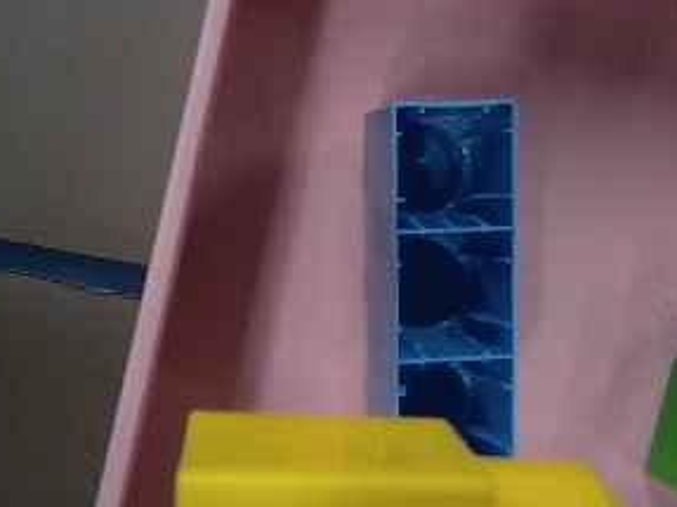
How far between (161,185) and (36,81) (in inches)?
1.78

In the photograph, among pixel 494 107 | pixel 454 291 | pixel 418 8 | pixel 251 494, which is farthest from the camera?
pixel 418 8

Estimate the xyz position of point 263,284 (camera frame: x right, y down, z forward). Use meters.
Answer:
(-0.022, 0.009, 0.320)

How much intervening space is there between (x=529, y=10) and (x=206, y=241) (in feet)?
0.391

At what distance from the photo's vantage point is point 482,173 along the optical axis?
293mm

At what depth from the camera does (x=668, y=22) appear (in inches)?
13.41

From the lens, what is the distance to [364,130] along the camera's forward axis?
323mm

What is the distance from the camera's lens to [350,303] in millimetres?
326

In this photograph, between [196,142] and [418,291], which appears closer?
[196,142]

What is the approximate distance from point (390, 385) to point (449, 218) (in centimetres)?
4.8

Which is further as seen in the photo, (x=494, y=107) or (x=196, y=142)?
(x=494, y=107)

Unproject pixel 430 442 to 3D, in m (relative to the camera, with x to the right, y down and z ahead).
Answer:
(0.012, 0.025, 0.144)

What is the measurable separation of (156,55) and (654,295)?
0.169 m

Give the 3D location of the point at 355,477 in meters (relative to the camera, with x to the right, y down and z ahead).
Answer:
(0.002, 0.026, 0.127)

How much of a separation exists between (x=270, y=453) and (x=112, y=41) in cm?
20.6

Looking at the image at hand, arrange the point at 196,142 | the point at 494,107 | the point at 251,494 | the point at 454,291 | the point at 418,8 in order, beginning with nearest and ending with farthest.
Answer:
the point at 251,494 → the point at 196,142 → the point at 494,107 → the point at 454,291 → the point at 418,8

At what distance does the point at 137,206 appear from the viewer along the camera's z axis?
31.5 centimetres

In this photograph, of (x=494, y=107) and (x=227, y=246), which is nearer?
(x=494, y=107)

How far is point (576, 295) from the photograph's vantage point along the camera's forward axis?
34.0cm

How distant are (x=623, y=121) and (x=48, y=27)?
174 millimetres

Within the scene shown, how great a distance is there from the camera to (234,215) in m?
0.318

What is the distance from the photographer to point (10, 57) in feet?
1.007

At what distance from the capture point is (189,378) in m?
0.318
